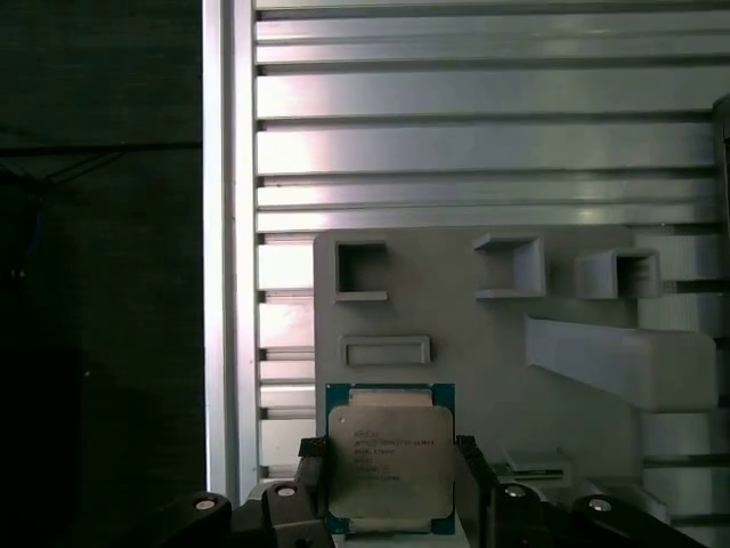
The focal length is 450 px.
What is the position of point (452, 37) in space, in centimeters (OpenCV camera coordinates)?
(6.3, -17.1, 31.9)

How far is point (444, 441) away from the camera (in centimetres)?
15.3

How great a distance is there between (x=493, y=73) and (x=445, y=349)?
19.6cm

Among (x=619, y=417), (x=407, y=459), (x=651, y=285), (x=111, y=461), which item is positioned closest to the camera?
(x=407, y=459)

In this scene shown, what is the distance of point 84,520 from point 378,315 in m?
1.23

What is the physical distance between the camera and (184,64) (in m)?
1.18

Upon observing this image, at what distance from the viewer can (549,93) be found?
1.036 feet

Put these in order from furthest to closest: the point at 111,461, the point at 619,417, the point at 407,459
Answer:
the point at 111,461, the point at 619,417, the point at 407,459

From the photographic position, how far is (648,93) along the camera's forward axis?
1.033 ft

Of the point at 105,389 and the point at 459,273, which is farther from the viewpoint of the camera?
the point at 105,389

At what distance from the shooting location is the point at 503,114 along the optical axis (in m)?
0.32

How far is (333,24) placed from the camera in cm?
32.0

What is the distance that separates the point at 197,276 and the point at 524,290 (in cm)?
102.5

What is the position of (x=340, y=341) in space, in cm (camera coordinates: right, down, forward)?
(-1.4, 4.1, 29.3)

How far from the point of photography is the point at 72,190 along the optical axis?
1.17m

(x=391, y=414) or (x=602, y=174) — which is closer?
(x=391, y=414)

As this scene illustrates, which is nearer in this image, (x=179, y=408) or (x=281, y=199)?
(x=281, y=199)

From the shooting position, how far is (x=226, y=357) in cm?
31.1

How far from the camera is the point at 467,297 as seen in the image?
30.4 cm

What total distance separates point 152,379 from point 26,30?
3.240 feet

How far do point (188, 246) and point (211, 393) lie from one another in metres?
0.93

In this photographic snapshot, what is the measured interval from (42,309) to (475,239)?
4.066 feet

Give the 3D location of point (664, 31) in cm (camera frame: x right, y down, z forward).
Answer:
(21.4, -17.5, 31.7)
